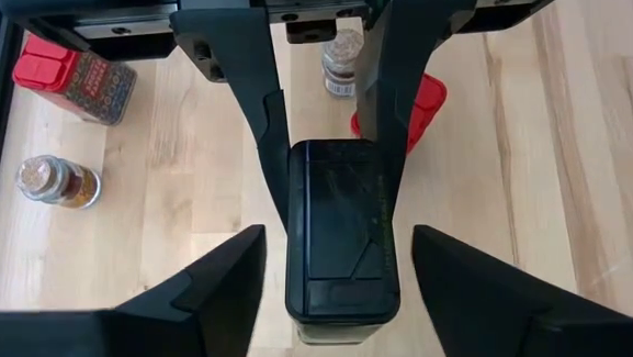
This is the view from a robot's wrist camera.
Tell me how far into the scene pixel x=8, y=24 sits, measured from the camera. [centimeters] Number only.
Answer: 37.0
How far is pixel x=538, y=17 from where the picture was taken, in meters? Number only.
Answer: 0.348
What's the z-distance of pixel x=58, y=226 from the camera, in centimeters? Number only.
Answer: 33.0
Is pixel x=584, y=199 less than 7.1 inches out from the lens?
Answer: no
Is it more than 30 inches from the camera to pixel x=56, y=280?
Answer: no
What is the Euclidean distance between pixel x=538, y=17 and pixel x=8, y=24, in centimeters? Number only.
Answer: 54.5
